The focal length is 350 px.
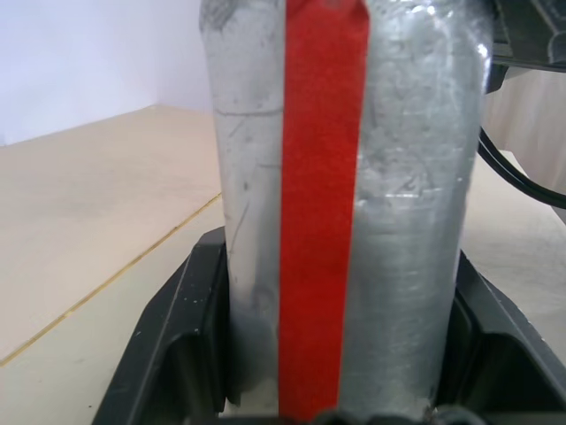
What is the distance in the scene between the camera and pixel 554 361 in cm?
5.5

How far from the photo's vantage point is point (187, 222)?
329mm

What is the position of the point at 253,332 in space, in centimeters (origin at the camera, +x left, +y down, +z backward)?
(0.5, 2.1, -6.1)

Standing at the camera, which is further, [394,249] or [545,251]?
[545,251]

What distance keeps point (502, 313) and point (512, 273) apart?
26.0 centimetres

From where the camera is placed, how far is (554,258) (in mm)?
292

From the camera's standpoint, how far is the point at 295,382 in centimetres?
5.9

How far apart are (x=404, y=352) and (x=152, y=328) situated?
0.140ft

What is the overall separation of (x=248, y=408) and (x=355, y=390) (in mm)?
21

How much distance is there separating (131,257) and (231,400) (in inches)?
9.48

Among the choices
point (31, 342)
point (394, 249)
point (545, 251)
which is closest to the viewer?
point (394, 249)

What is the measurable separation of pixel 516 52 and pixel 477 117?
0.064ft

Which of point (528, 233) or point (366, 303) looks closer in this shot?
point (366, 303)

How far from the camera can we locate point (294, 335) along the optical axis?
57 millimetres

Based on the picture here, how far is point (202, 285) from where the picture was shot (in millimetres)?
64

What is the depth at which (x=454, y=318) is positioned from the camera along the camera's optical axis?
2.44 inches

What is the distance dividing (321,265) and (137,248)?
0.268 meters

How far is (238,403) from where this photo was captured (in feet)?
0.219

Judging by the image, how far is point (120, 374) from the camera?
5.5 centimetres

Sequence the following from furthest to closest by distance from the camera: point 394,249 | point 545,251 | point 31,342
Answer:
point 545,251
point 31,342
point 394,249

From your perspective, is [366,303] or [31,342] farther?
[31,342]

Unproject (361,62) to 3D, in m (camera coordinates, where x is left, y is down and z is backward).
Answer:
(-0.012, -0.024, -0.054)

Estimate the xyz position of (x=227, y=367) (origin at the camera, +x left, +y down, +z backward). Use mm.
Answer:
(11, 29, -67)
